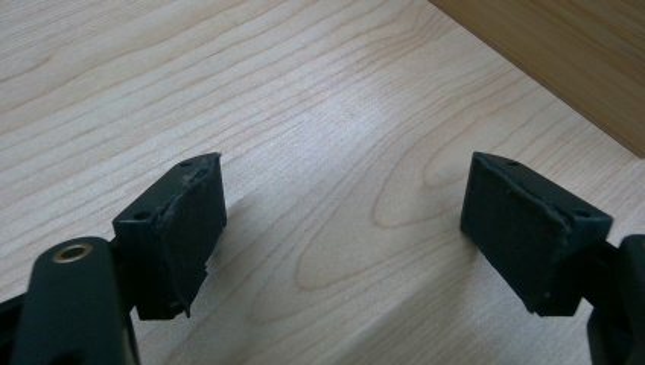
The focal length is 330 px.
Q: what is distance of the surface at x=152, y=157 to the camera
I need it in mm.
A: 111
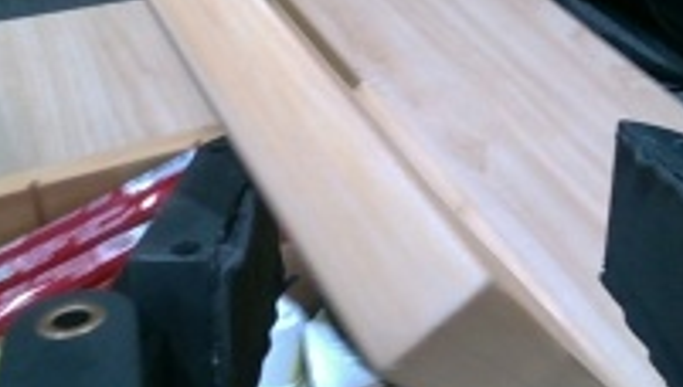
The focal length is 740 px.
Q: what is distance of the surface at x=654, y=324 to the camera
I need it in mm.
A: 89
